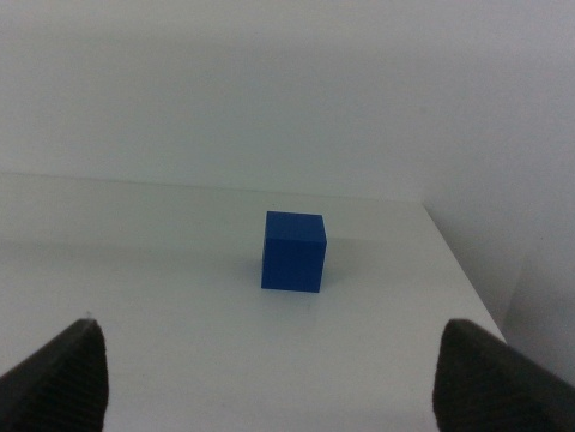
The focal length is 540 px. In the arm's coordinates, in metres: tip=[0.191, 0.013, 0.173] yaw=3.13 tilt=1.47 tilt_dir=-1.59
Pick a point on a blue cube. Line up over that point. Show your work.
Blue cube: at (294, 251)
Spot straight below the gripper: below the picture
Offset right in the picture ≈ 0.047 m
Offset up in the picture ≈ 0.291 m
Picture right, in the arm's axes = (cos(yaw), sin(yaw)) = (cos(3.13), sin(3.13)) = (-1.000, 0.012)
Picture up, in the arm's axes = (-sin(yaw), cos(yaw)) = (-0.012, -1.000)
Move = offset right × picture right + offset up × picture up = 0.047 × (-1.000, 0.012) + 0.291 × (-0.012, -1.000) = (-0.050, -0.290) m
New position = tip + move = (0.191, 0.013) + (-0.050, -0.290) = (0.141, -0.277) m
Length of the move = √((-0.050)² + (-0.290)²) = 0.294 m
Already lined up (within 0.02 m)? 0.294 ≥ 0.02, so no
